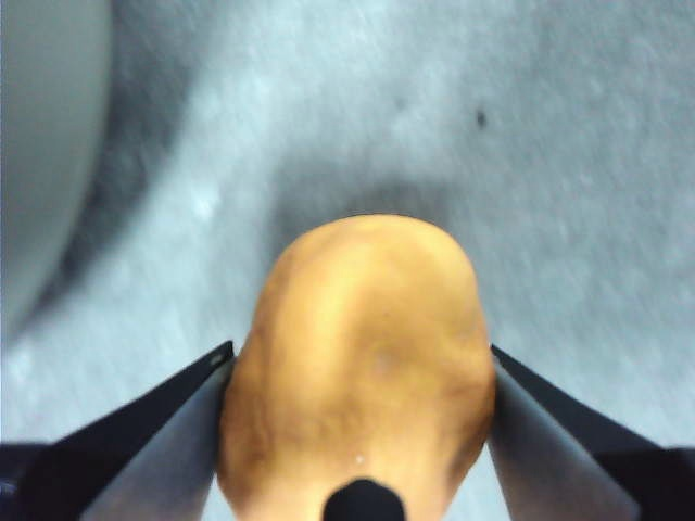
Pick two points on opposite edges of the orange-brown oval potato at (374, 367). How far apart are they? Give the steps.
Actual size ≈ 5.7 cm
Edge pixels: (236, 367), (492, 367)
Apparent size = 492 − 236 = 256 px
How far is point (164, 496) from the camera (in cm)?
9.0
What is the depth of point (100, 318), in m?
0.161
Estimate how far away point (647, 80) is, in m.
0.143
